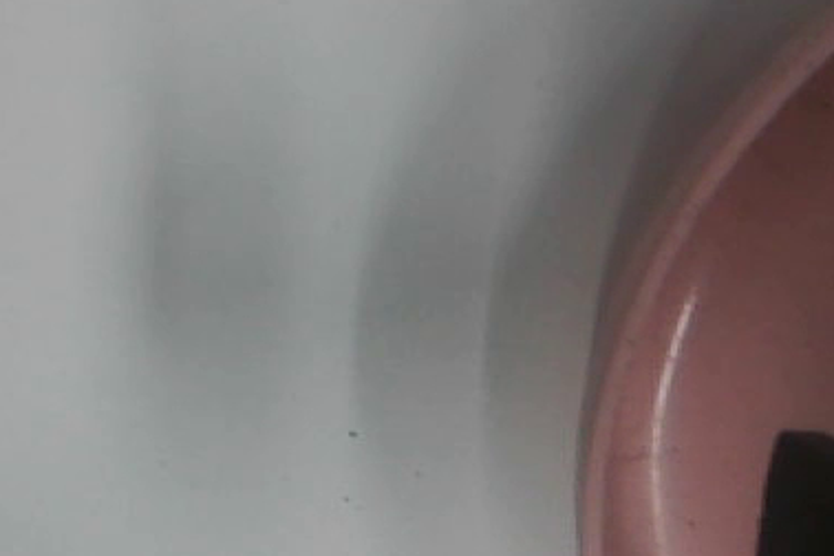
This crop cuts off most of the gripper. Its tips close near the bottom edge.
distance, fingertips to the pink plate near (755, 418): 9.4 cm
